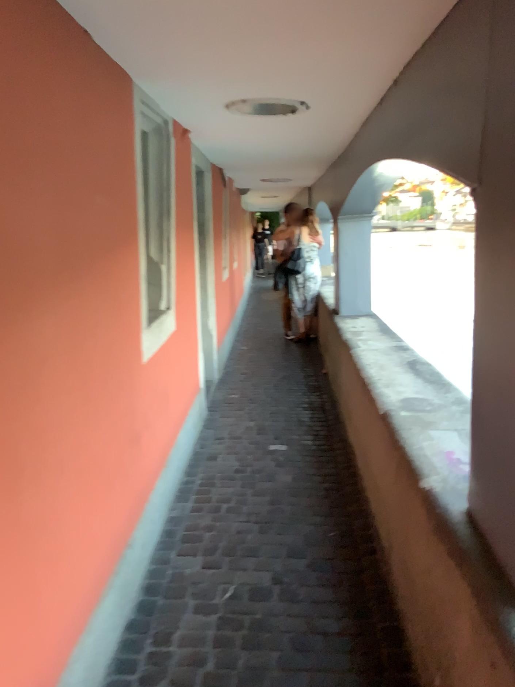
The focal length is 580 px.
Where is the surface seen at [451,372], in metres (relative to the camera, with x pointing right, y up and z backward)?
(0.85, -0.13, -2.54)

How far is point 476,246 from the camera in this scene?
4.72 ft

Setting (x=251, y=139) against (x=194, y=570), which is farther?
(x=251, y=139)

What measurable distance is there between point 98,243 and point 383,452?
147 cm

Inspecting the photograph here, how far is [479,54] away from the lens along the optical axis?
53.2 inches

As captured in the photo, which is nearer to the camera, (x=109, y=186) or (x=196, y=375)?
(x=109, y=186)

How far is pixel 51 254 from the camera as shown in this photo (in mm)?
1477

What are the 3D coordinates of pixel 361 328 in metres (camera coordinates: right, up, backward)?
(0.76, 0.11, -4.28)

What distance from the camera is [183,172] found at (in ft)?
11.5

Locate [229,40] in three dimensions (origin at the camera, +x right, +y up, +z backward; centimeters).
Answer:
(-9, 95, -182)

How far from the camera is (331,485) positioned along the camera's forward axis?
314 centimetres

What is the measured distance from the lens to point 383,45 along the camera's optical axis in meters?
1.90

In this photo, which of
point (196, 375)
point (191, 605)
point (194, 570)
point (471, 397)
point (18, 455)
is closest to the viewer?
point (18, 455)

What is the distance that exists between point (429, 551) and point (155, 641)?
38.4 inches

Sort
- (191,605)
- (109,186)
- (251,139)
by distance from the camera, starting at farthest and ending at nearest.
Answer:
(251,139)
(191,605)
(109,186)

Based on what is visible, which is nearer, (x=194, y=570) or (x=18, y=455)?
(x=18, y=455)

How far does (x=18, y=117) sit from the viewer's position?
128 centimetres

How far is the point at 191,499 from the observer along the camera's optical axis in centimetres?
301

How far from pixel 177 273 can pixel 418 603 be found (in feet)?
7.53

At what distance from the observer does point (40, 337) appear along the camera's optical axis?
55.5 inches

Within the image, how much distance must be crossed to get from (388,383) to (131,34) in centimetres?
188

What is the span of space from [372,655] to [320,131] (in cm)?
270

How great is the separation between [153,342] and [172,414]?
0.64 metres
